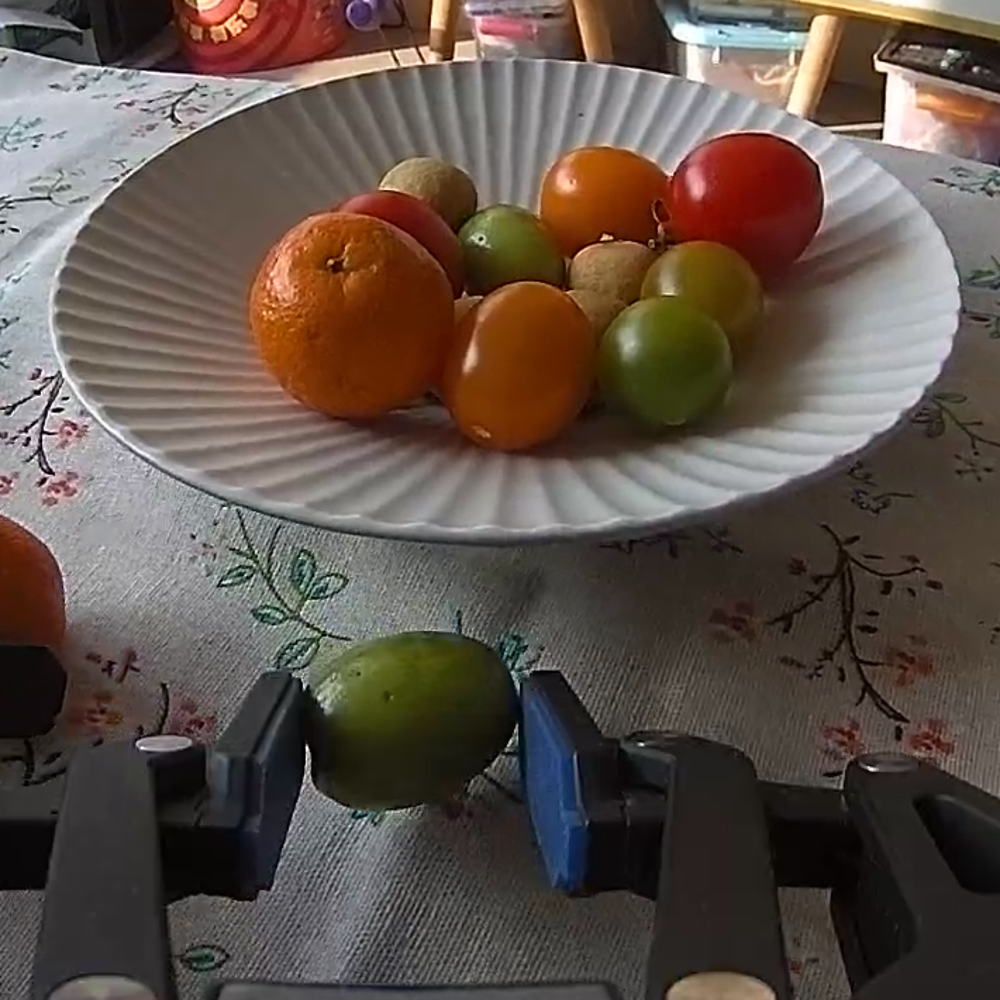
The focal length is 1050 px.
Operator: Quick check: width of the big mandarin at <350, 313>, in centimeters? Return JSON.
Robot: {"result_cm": 4.1}
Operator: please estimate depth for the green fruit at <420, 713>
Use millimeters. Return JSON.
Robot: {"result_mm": 130}
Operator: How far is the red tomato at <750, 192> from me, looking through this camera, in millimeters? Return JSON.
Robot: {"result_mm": 222}
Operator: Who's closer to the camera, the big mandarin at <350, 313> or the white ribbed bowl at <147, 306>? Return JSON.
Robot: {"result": "big mandarin"}
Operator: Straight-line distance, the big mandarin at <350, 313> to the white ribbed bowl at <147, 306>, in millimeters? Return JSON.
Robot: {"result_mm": 61}
